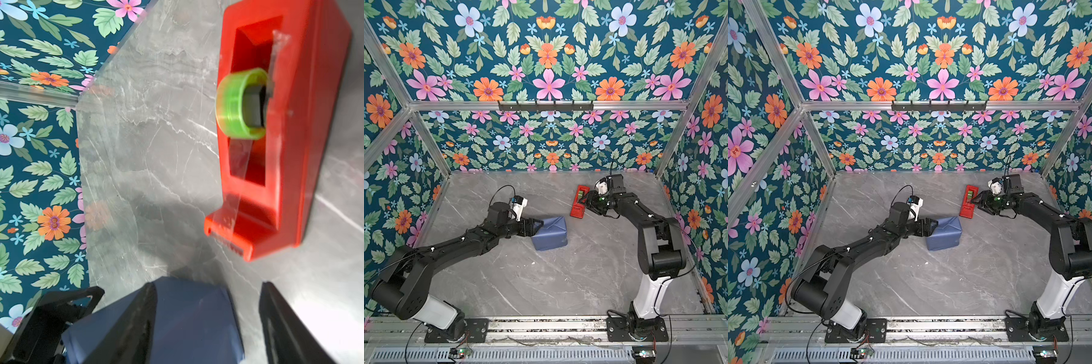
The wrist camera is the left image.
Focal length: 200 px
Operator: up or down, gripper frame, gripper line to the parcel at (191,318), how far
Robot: Roughly 11.6 cm down.
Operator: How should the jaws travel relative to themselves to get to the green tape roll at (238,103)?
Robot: It's 1.9 cm right, 7.0 cm up and 5.6 cm forward.
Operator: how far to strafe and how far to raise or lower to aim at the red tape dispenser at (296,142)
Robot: Shift it 5.4 cm right and 5.1 cm up.
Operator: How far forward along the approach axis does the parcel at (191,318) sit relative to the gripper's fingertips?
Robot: Roughly 5.6 cm.
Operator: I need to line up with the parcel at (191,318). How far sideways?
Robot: Around 1.3 cm left.
